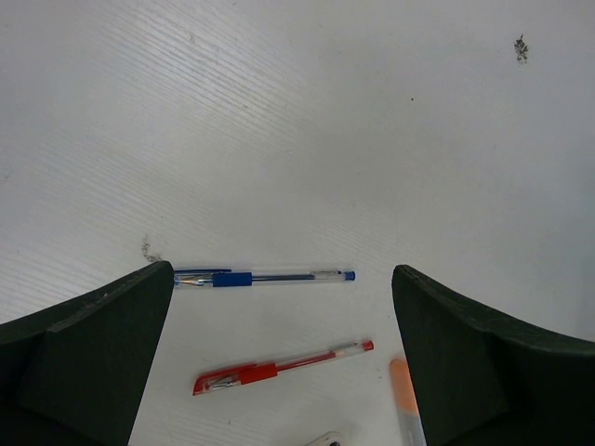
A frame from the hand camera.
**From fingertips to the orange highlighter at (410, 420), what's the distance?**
Approx. 26 cm

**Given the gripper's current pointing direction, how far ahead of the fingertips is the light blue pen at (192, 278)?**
Approx. 6 cm

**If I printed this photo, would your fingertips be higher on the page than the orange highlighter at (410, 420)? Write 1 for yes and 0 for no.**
1

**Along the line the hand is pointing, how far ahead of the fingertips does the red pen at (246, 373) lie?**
Approx. 1 cm

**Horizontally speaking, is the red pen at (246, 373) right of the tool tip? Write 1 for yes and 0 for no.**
0

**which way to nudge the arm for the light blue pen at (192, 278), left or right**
Left

